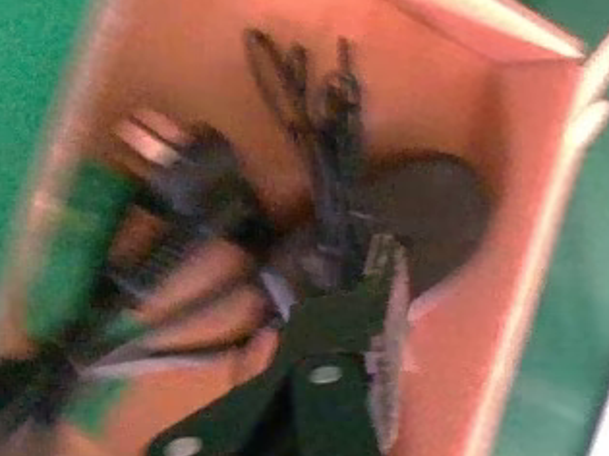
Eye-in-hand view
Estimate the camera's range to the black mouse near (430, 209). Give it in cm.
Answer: Around 33.8 centimeters.
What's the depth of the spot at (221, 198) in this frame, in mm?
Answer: Around 298 millimeters.
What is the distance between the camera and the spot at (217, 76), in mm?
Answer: Around 304 millimeters.
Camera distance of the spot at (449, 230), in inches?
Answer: Around 13.5 inches.
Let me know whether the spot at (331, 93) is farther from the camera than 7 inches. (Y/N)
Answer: Y.
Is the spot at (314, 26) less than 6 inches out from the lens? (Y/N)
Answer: N.
